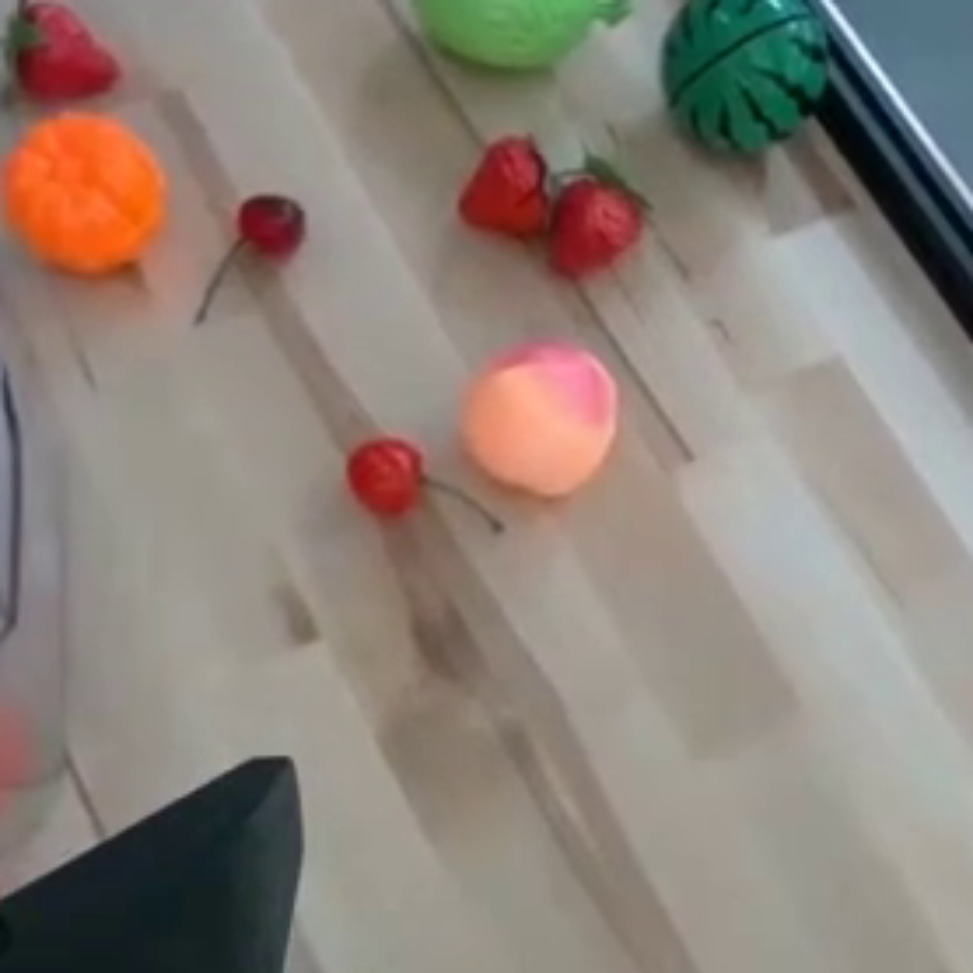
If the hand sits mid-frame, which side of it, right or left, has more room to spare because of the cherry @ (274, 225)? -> right
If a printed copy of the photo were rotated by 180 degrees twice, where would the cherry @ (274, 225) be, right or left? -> left
